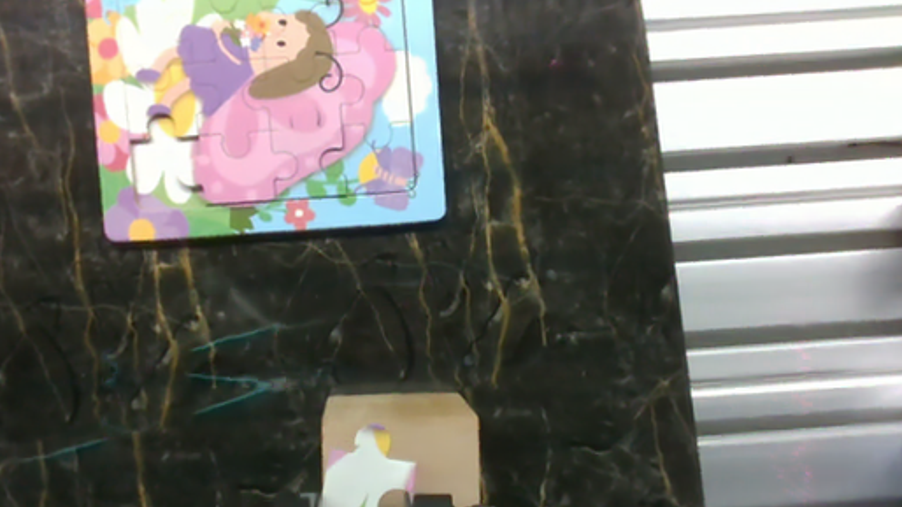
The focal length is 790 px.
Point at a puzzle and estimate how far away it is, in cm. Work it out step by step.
Pixel: (267, 111)
Edge pixels: (94, 113), (436, 90)
Apparent size = sqrt((436 - 94)^2 + (113 - 90)^2) = 343 px
Real size ≈ 14.9 cm
Depth = focal length * real size / apparent size = 790 * 14.9 / 343 = 34.3 cm
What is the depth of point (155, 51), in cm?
34.6
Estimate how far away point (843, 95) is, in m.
0.354
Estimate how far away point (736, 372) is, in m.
0.352
